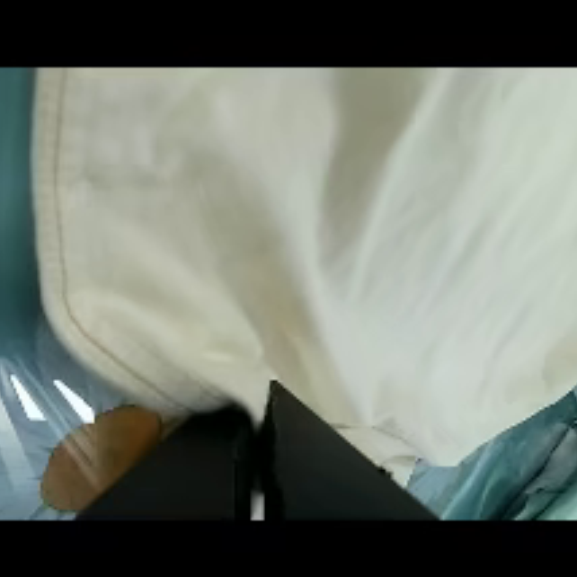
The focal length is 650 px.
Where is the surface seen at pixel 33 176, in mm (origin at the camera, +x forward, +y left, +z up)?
(128, 51, 22)

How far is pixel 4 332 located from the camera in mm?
141

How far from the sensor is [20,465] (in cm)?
16.4

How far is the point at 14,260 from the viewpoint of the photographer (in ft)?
0.44

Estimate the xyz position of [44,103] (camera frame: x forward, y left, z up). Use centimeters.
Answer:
(12.2, 4.6, 3.5)

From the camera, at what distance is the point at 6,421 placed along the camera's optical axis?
0.506 feet

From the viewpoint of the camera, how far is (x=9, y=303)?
0.453 feet

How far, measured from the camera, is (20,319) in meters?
0.14

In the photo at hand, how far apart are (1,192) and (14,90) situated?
2.0 centimetres

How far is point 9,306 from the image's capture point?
0.14 m

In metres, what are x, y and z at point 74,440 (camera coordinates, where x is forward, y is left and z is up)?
(0.171, 0.057, -0.041)

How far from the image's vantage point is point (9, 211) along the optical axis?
128 millimetres

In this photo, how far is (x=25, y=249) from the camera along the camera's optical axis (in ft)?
0.44
